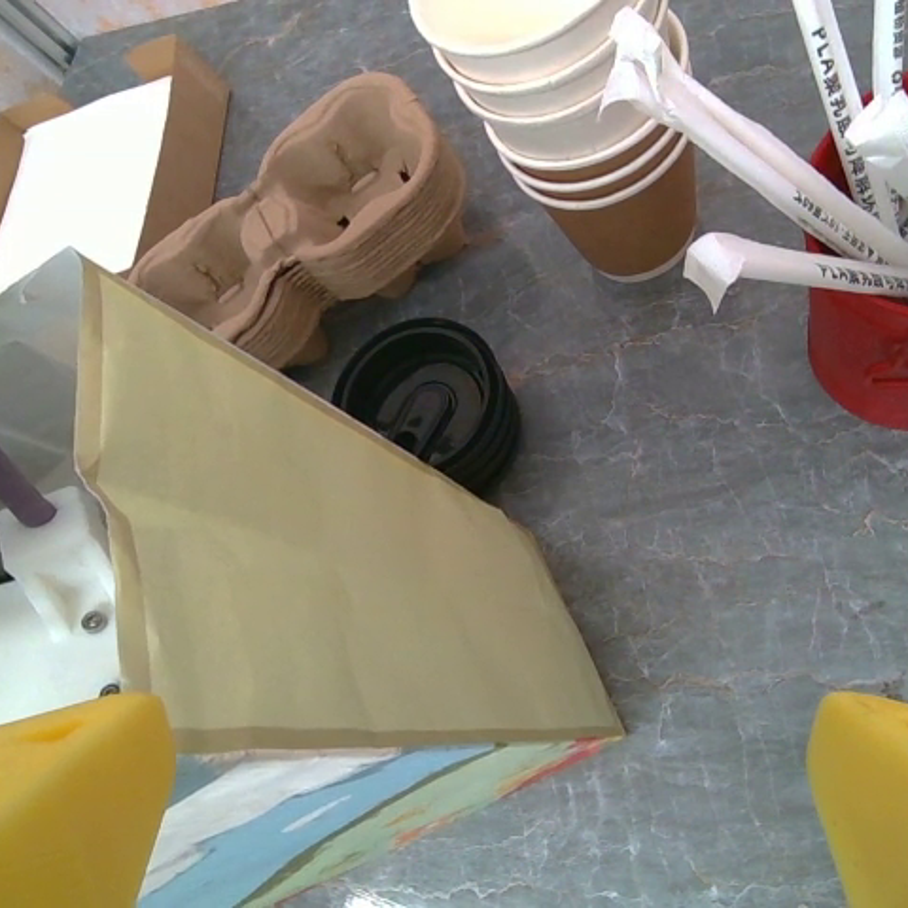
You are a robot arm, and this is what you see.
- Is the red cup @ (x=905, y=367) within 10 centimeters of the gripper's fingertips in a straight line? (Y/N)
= N
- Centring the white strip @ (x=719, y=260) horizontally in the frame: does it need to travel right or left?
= left
